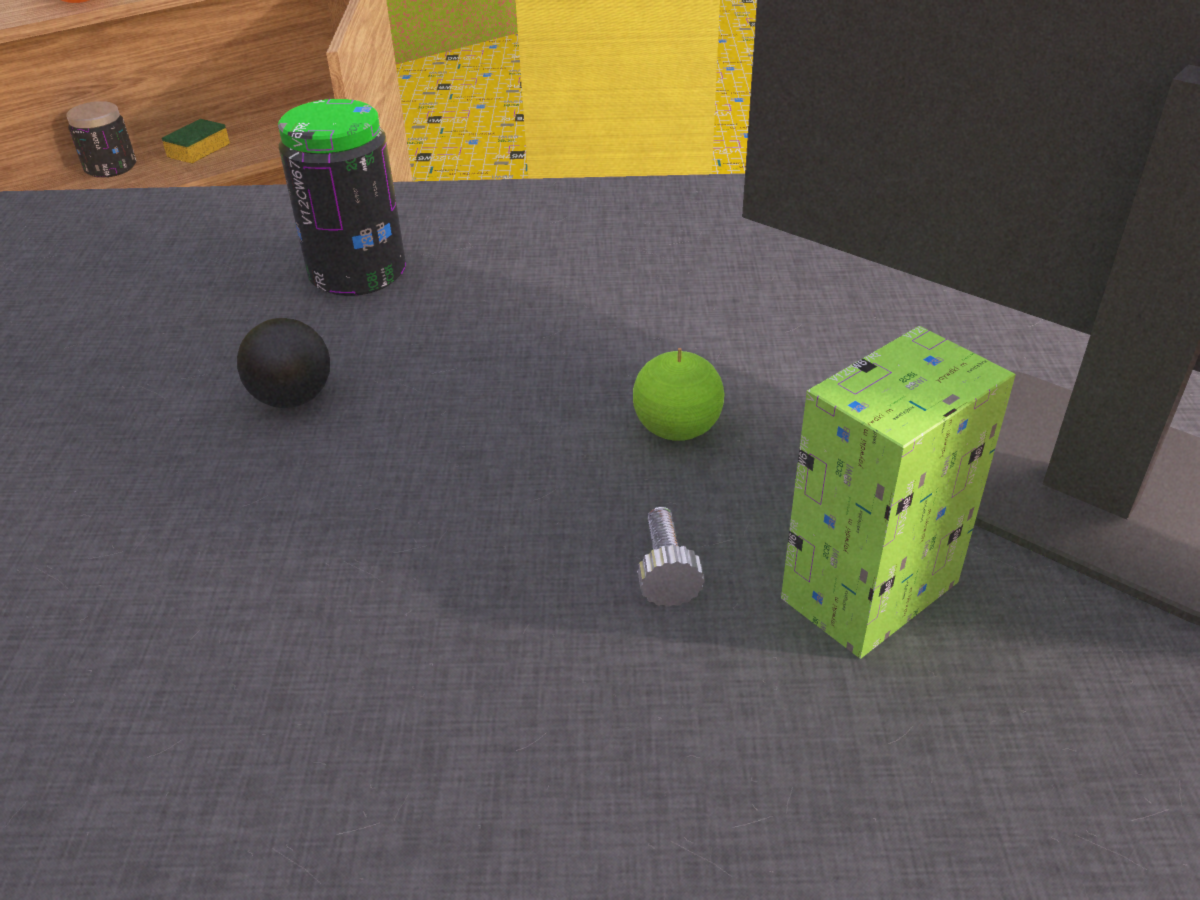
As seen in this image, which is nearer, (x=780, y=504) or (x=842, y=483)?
(x=842, y=483)

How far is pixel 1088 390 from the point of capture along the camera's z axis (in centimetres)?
64.8

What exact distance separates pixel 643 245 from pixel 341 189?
0.279 meters

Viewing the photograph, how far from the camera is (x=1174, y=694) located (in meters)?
0.585

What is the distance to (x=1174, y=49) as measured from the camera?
54.9cm

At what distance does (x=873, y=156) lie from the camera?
2.269 ft

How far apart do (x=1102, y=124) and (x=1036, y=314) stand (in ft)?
0.415

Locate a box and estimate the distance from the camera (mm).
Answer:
[890, 484], 526 mm

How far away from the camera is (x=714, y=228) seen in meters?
1.007

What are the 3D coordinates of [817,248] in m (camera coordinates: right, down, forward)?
(0.199, -0.184, 0.973)

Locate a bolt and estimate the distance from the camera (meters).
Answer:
(668, 564), 0.619 meters

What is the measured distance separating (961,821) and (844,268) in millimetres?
541

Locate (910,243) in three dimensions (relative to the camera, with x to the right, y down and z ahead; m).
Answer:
(0.206, -0.137, 0.707)

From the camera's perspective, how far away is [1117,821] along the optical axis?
20.75 inches

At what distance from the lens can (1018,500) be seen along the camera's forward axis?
27.28 inches

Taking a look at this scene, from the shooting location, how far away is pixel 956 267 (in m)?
0.694

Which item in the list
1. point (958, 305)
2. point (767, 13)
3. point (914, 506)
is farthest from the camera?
point (958, 305)

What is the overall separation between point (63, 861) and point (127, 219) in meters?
0.708

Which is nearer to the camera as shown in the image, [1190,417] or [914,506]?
[914,506]
